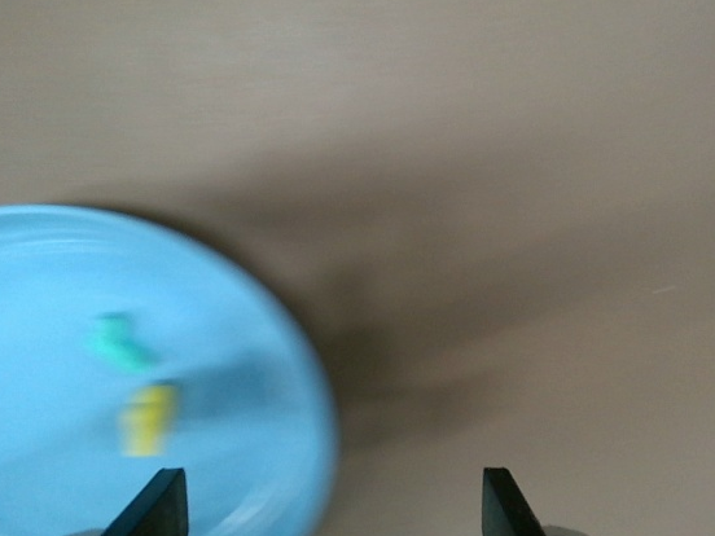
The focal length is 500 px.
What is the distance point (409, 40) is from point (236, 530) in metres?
0.229

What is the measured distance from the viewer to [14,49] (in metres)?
0.186

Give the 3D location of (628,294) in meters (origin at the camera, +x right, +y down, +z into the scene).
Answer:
(0.128, 0.013, 0.233)

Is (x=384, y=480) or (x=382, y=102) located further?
(x=384, y=480)

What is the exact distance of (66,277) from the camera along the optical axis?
20.1cm

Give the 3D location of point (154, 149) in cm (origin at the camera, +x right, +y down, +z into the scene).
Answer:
(-7.9, -4.6, 19.9)

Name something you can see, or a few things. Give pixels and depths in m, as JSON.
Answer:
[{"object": "blue plate", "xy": [27, 310], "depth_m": 0.204}, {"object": "yellow letter", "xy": [149, 417], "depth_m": 0.213}, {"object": "teal letter", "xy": [119, 345], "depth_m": 0.210}]

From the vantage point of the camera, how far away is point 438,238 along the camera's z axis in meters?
0.218

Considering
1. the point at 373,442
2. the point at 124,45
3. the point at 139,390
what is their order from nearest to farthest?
the point at 124,45
the point at 139,390
the point at 373,442

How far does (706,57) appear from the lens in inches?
8.24

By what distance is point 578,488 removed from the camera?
259 millimetres

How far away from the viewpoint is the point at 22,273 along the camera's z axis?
0.198m

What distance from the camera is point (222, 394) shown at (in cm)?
21.9

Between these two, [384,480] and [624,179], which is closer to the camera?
[624,179]

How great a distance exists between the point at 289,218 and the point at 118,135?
7.2 cm

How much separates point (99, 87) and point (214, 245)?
0.072 m

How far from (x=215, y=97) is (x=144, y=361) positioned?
113mm

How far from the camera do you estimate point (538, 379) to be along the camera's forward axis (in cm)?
24.0
